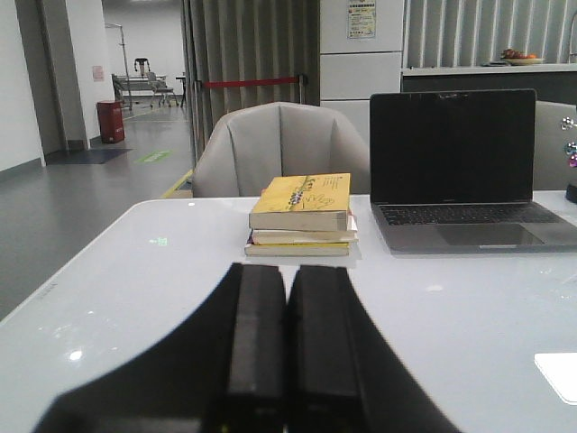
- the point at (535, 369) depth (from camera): 0.405 metres
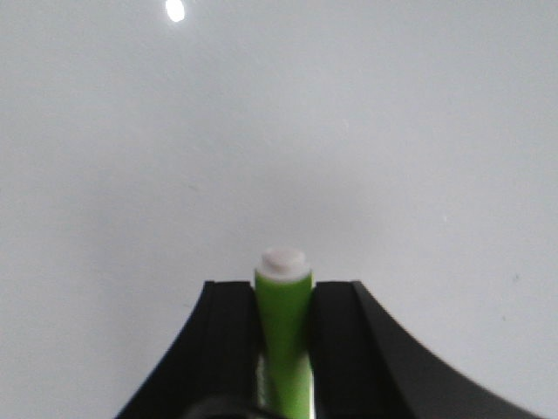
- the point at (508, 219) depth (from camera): 0.230 metres
